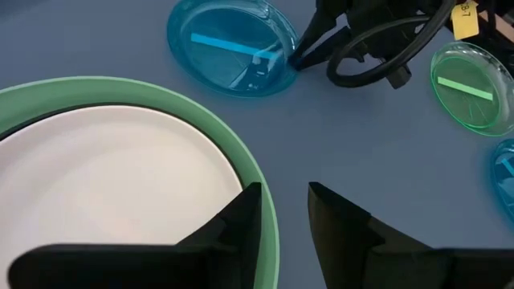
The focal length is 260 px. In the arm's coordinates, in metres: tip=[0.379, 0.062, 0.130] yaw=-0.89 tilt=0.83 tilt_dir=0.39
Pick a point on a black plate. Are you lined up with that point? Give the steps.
Black plate: pixel (25, 124)
Going straight down, the gripper lands at: (222, 233)
Gap right in the picture: about -0.156 m
Gap up in the picture: about 0.065 m
Picture right, in the arm's axes = (cos(yaw), sin(yaw)) = (cos(-0.89), sin(-0.89)) = (0.629, -0.777)
Picture up, in the arm's axes = (-sin(yaw), cos(yaw)) = (0.777, 0.629)
Move = gap right * picture right + gap up * picture up = -0.156 * (0.629, -0.777) + 0.065 * (0.777, 0.629) = (-0.048, 0.162) m
Goal = tip + move = (0.379, 0.062) + (-0.048, 0.162) = (0.331, 0.224) m
Length of the move = sqrt((-0.048)^2 + 0.162^2) = 0.169 m
Lined up (within 0.02 m)? 0.169 >= 0.02, so no
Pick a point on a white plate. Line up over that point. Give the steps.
White plate: pixel (113, 185)
Going straight down, the gripper lands at: (222, 233)
Gap right in the picture: about -0.094 m
Gap up in the picture: about 0.033 m
Picture right, in the arm's axes = (cos(yaw), sin(yaw)) = (cos(-0.89), sin(-0.89)) = (0.629, -0.777)
Picture up, in the arm's axes = (-sin(yaw), cos(yaw)) = (0.777, 0.629)
Move = gap right * picture right + gap up * picture up = -0.094 * (0.629, -0.777) + 0.033 * (0.777, 0.629) = (-0.033, 0.094) m
Goal = tip + move = (0.379, 0.062) + (-0.033, 0.094) = (0.346, 0.156) m
Length of the move = sqrt((-0.033)^2 + 0.094^2) = 0.100 m
Lined up already (within 0.02 m)? 0.100 >= 0.02, so no
